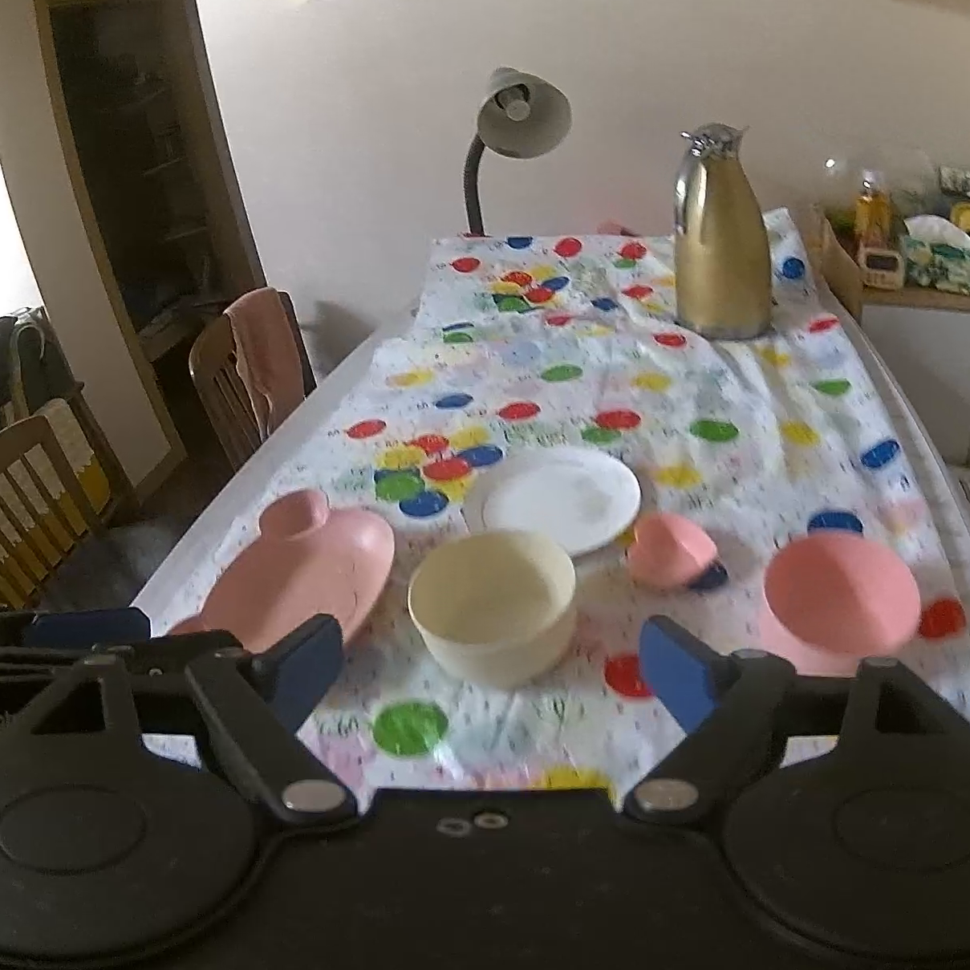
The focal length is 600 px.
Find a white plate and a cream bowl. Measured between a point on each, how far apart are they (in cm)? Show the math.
White plate: at (563, 497), depth ≈ 54.0 cm
Cream bowl: at (491, 605), depth ≈ 44.4 cm
Difference across the image ≈ 10.3 cm
Depth difference = 54.0 - 44.4 = 9.6 cm
Total distance = √(difference across the image² + depth difference²) = √(10.3² + 9.6²) = 14.1 cm
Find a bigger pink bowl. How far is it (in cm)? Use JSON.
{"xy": [838, 599], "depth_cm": 37.2}
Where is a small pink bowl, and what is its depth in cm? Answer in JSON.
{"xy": [671, 548], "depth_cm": 46.3}
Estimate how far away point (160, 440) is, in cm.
221.6
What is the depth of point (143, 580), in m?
1.043
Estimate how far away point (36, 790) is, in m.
0.045
